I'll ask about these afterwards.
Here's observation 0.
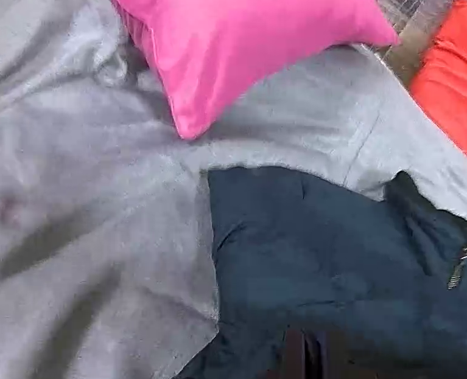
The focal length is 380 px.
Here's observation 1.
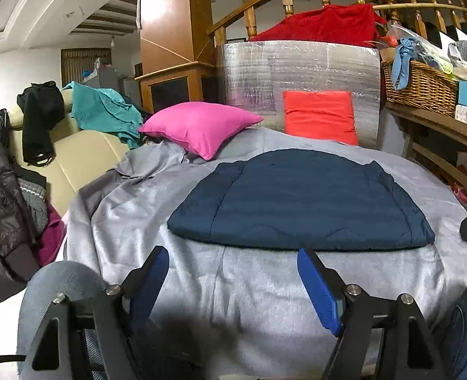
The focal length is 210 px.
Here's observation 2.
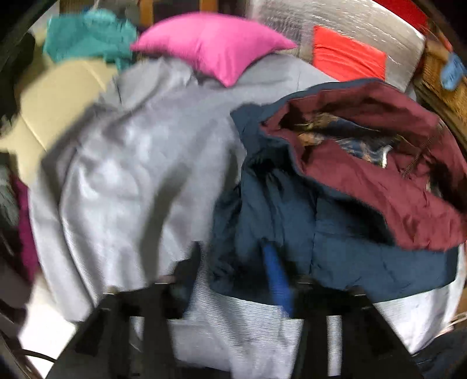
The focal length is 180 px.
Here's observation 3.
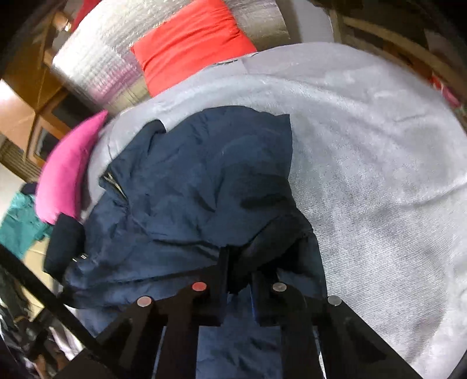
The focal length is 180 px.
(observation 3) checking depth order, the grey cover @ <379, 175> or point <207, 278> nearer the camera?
Going with point <207, 278>.

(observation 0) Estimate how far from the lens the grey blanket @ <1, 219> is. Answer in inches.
8.7 inches or so.

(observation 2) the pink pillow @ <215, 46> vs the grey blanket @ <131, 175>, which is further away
The pink pillow sits farther back.

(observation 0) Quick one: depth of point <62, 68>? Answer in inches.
The camera is 13.6 inches from point <62, 68>.

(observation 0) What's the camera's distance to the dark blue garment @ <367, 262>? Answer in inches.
The depth is 10.9 inches.

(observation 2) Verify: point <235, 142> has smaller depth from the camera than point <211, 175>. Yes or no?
no

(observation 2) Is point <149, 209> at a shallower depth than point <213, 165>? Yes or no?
yes

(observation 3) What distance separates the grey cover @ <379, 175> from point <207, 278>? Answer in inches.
Approximately 6.0 inches.

